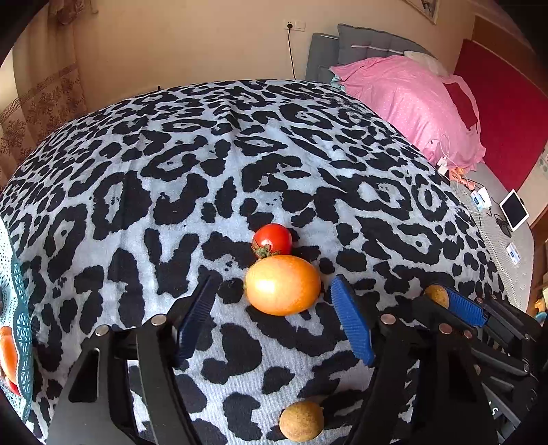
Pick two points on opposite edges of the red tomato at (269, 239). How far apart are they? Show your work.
Real size ≈ 2.7 cm
Edges: (252, 242), (291, 237)
Apparent size = √((291 − 252)² + (242 − 237)²) = 39 px
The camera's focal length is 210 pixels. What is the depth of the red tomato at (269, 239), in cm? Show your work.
Depth = focal length × real size ÷ apparent size = 210 × 2.7 ÷ 39 = 14.5 cm
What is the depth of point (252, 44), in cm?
104.8
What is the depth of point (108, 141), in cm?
20.6
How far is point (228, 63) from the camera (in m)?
1.111
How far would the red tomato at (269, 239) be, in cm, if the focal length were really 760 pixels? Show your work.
Depth = focal length × real size ÷ apparent size = 760 × 2.7 ÷ 39 = 52.6 cm
